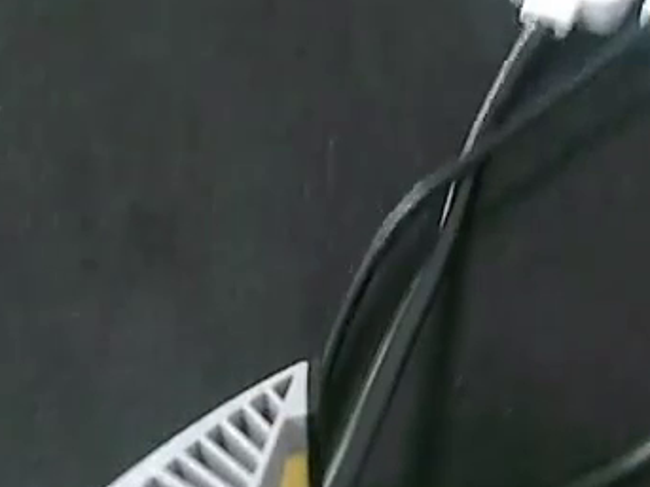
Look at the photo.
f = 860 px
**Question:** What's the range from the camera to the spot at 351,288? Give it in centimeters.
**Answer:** About 17.5 cm

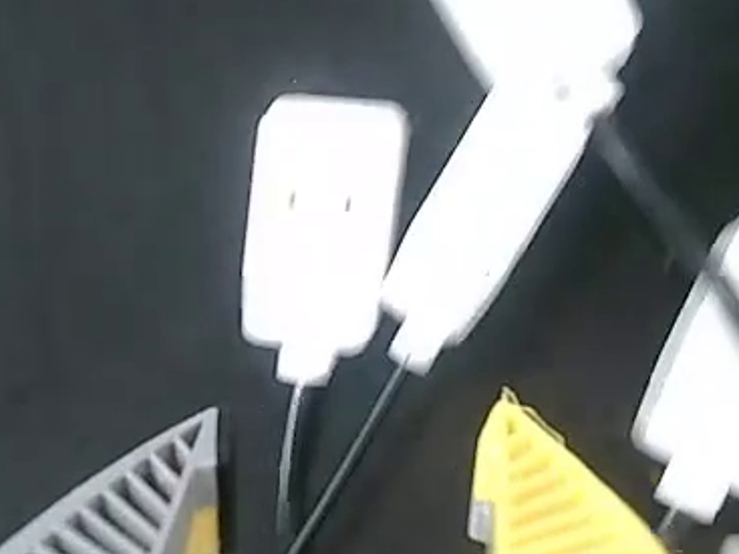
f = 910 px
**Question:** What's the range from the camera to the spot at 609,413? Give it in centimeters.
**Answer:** About 20.3 cm

